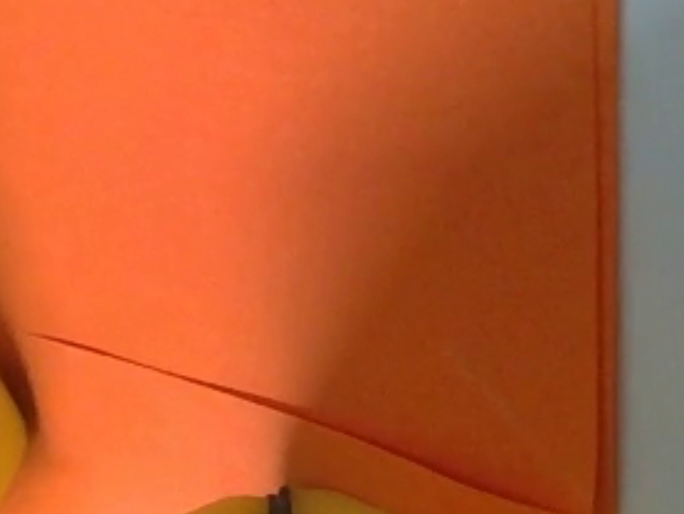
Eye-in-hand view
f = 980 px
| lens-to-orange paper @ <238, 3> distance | 82mm. |
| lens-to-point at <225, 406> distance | 99mm. |
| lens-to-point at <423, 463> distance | 84mm. |
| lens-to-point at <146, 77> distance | 93mm. |
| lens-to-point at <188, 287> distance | 98mm. |
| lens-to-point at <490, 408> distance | 78mm. |
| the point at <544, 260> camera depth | 71mm. |
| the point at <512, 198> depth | 71mm. |
